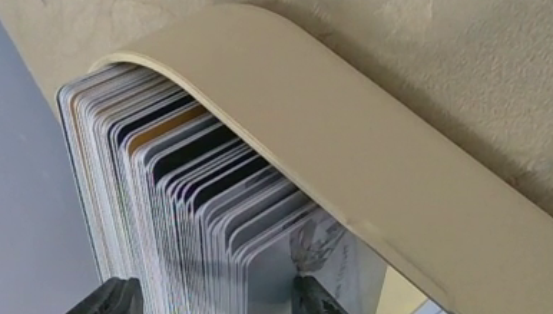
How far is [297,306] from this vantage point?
4.95 inches

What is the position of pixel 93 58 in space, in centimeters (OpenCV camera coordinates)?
(-7.4, -4.0, 24.6)

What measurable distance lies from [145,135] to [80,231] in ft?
0.82

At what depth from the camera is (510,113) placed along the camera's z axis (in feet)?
0.45

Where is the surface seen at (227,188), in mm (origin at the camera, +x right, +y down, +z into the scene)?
(-11, 7, 132)

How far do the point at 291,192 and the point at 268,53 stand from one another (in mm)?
34

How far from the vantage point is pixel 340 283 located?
0.514ft

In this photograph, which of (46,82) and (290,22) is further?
(46,82)

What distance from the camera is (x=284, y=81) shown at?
139mm

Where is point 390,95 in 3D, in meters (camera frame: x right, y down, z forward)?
(0.028, -0.015, 0.155)

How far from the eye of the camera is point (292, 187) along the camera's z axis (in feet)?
0.44

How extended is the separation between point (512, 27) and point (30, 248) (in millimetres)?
299

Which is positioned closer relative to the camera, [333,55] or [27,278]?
[333,55]

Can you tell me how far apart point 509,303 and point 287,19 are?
0.09 m

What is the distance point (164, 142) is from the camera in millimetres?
136

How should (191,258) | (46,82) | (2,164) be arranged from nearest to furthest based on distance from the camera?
1. (191,258)
2. (46,82)
3. (2,164)

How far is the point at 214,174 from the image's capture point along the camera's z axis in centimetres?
13.4

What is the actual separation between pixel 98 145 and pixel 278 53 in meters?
0.05

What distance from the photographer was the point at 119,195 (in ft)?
0.49

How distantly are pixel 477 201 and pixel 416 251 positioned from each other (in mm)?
22

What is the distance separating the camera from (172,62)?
0.449 feet

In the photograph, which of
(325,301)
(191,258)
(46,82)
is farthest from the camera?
(46,82)

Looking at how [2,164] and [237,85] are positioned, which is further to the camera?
[2,164]
